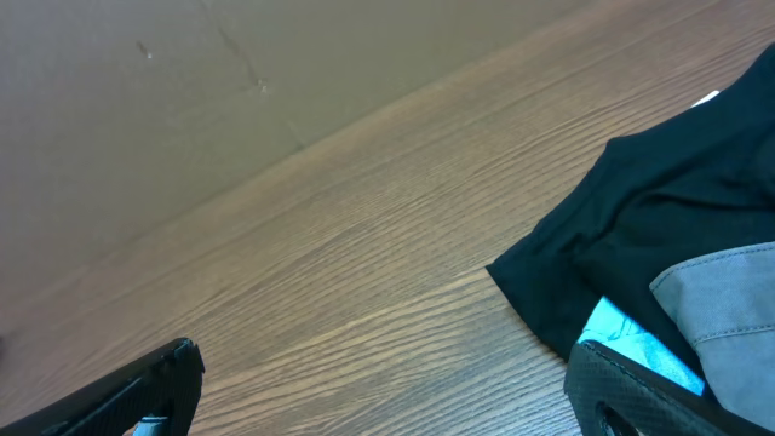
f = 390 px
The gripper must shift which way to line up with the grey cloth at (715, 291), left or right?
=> Right
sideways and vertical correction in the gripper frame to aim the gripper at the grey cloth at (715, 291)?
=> Right by 0.149 m / down by 0.032 m
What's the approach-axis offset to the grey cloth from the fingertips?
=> 0.075 m
